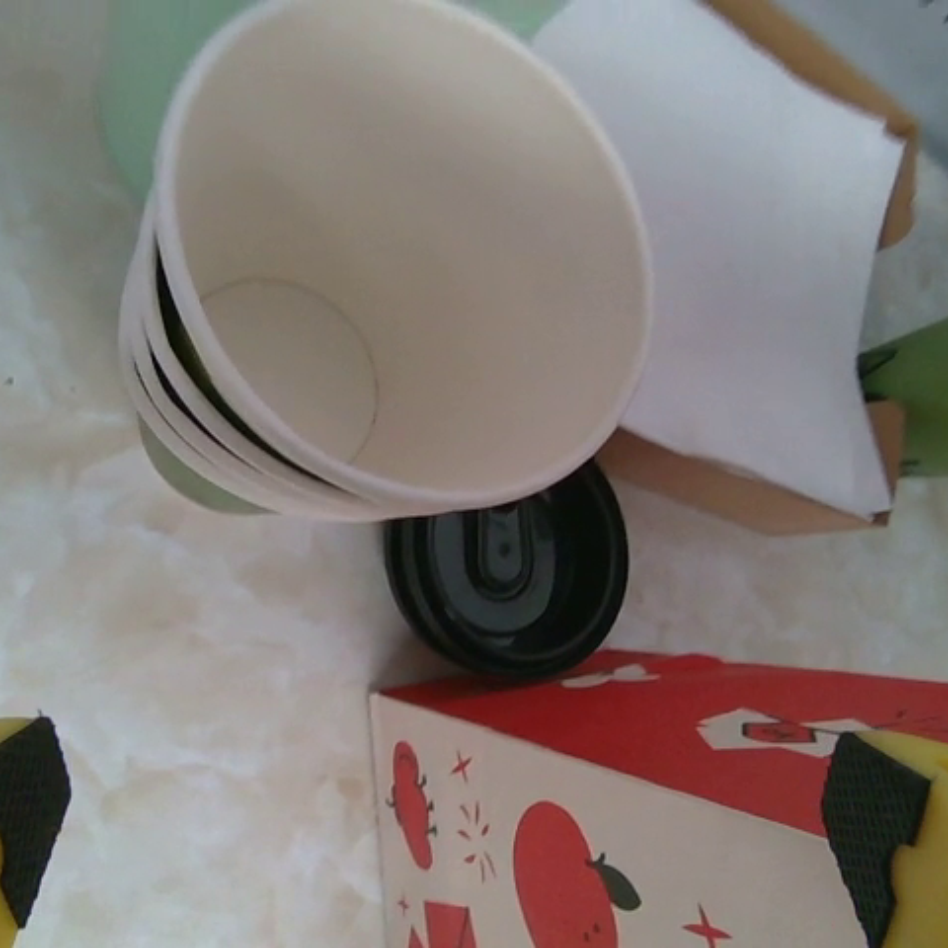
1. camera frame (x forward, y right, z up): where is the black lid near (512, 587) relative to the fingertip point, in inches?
[7.4, 1.0, -0.2]
